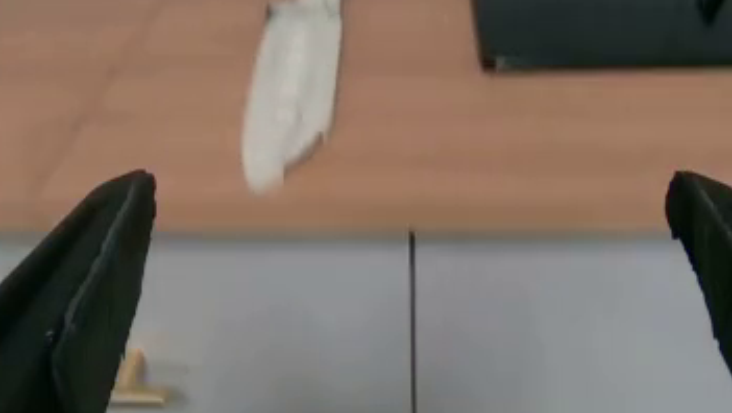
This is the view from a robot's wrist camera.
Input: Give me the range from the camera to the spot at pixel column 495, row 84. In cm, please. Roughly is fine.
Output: ~33 cm.
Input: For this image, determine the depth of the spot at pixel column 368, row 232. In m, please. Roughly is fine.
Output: ~0.30 m.
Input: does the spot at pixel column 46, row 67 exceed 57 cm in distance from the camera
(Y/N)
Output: N.
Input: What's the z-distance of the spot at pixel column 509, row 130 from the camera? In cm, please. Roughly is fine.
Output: ~30 cm.
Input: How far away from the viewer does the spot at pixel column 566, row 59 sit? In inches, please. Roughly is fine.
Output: ~13 in.
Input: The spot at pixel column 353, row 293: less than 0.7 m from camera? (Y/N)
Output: Y.
